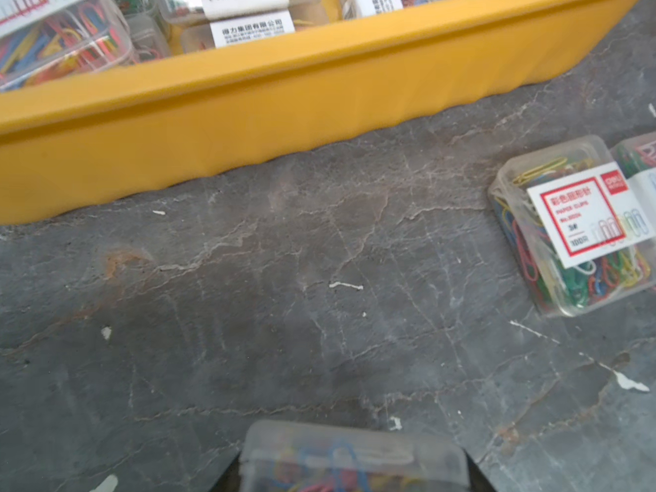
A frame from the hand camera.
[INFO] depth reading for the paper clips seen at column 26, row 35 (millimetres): 111
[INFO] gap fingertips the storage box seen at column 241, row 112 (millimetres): 108
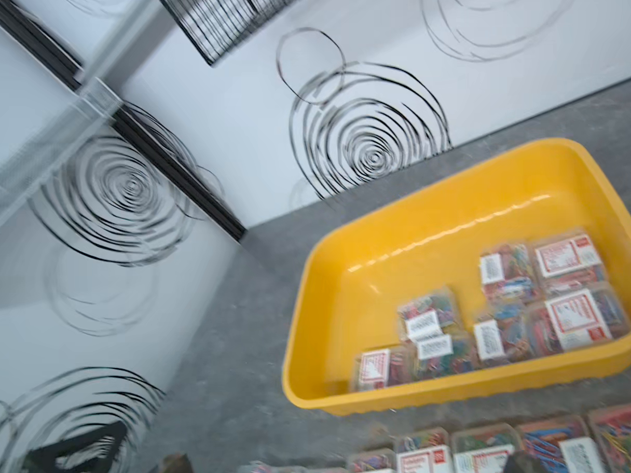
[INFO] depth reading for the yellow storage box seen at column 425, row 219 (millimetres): 465
